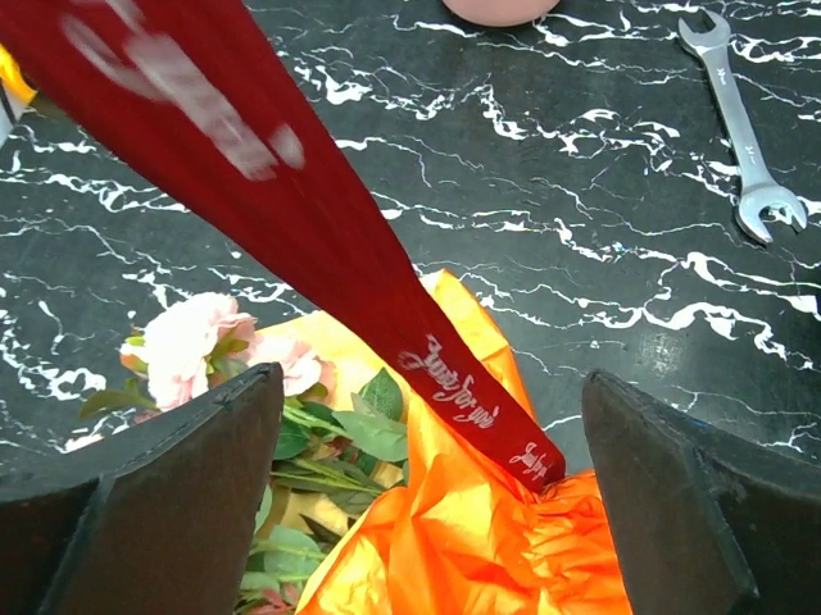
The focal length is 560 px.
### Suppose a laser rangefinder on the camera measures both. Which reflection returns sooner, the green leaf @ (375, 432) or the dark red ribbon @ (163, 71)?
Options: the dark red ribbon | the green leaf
the dark red ribbon

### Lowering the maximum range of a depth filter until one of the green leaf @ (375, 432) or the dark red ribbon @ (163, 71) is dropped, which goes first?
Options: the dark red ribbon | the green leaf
the green leaf

